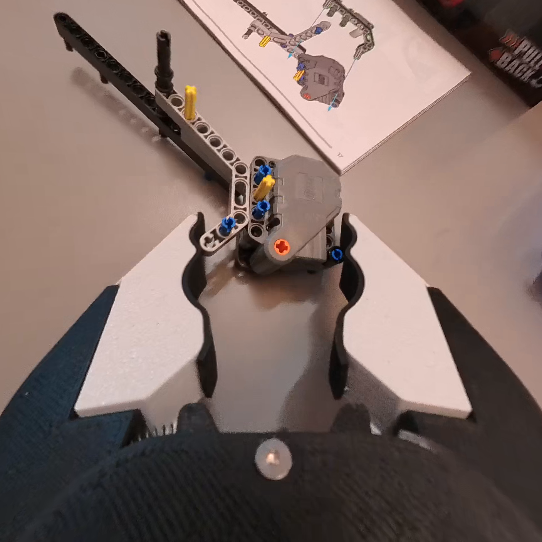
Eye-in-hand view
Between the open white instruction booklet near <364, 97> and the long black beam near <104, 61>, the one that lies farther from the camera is the open white instruction booklet.
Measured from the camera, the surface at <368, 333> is 0.077 m away.
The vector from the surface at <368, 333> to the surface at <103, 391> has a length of 0.060 m.
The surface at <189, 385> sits 0.073 m from the camera.
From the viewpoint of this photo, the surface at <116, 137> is 0.155 m away.
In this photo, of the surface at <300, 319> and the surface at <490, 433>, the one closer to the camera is the surface at <490, 433>.
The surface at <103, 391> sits 0.066 m from the camera.
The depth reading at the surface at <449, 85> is 0.193 m.
